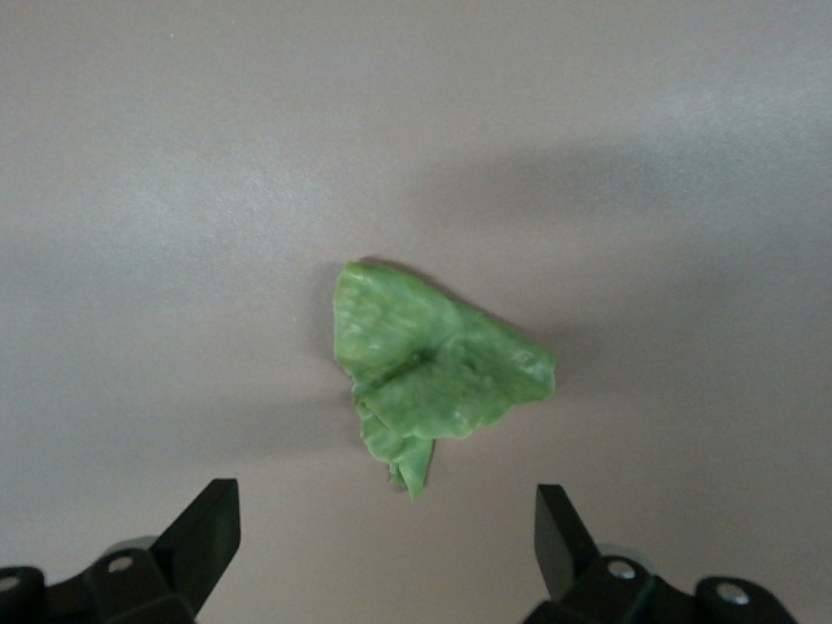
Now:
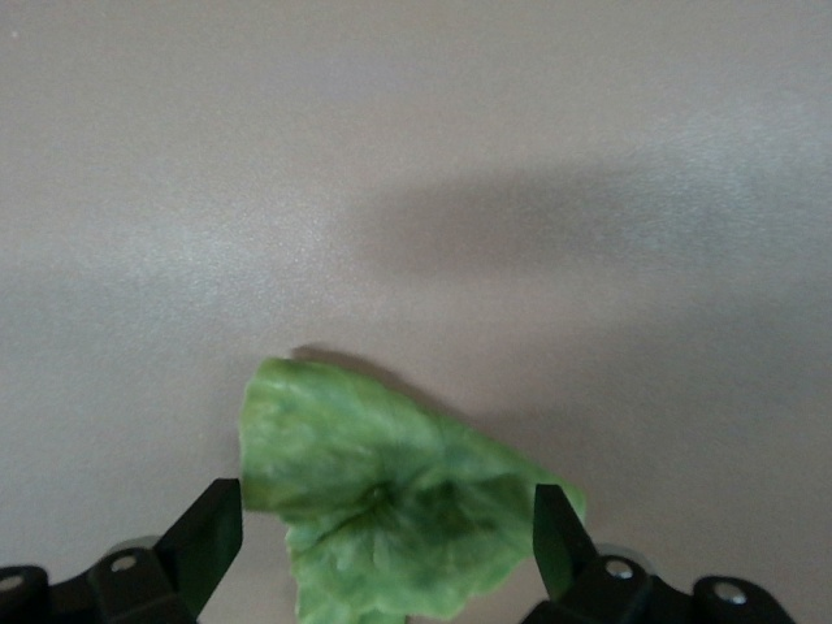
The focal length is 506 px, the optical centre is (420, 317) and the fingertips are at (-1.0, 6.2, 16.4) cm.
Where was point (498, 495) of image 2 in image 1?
[498, 357]
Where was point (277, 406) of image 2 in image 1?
[357, 290]
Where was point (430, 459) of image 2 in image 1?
[454, 329]
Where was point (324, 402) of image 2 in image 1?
[387, 289]
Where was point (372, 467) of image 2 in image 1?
[416, 333]
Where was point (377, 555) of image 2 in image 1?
[417, 395]
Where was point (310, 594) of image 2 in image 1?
[370, 423]
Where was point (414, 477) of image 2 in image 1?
[443, 340]
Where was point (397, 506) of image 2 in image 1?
[431, 360]
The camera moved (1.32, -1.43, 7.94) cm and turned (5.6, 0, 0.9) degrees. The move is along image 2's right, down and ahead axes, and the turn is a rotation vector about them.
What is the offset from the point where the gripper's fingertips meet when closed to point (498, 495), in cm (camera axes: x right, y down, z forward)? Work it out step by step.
Match in image 1: (498, 357)
Lens distortion: small
Corrected for the turn = (498, 357) rotated by (-5.6, 0, -0.9) degrees = (500, 406)
Shift in y = 406 − 495 = -89 px
Pixels from centre = 406 − 317 = 89 px
Depth = (focal length × move down − pixels from centre × move ahead) ÷ shift = (506 × (-1.43) − 89 × 7.94) ÷ (-89) = (-723.58 − 706.66) ÷ (-89) = -1430.24 ÷ (-89) = 16.1 cm
Right of the camera = (x − centre x) × depth ÷ focal length = (498 − 420) × 16.1 ÷ 506 = 2.5 cm
Down from the camera = (y − centre y) × depth ÷ focal length = (495 − 317) × 16.1 ÷ 506 = 5.7 cm
Offset = (right, down, depth) − fingertips = (2.5, 5.7, 16.1) − (-1.0, 6.2, 16.4) = (3.5, -0.5, -0.3) cm
Between the fingers? maybe
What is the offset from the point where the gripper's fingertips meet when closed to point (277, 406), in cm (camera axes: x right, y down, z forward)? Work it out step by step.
Match in image 1: (357, 290)
Lens distortion: small
Corrected for the turn = (357, 290) rotated by (-5.6, 0, -0.9) degrees = (357, 340)
Shift in x = 357 − 277 = 80 px
Pixels from centre = 357 − 420 = -63 px
Depth = (focal length × move right − pixels from centre × move ahead) ÷ shift = (506 × 1.32 − (-63) × 7.94) ÷ 80 = (667.92 − (-500.22)) ÷ 80 = 1168.14 ÷ 80 = 14.6 cm
Right of the camera = (x − centre x) × depth ÷ focal length = (277 − 420) × 14.6 ÷ 506 = -4.1 cm
Down from the camera = (y − centre y) × depth ÷ focal length = (406 − 317) × 14.6 ÷ 506 = 2.6 cm
Offset = (right, down, depth) − fingertips = (-4.1, 2.6, 14.6) − (-1.0, 6.2, 16.4) = (-3.1, -3.6, -1.8) cm
Between the fingers? no
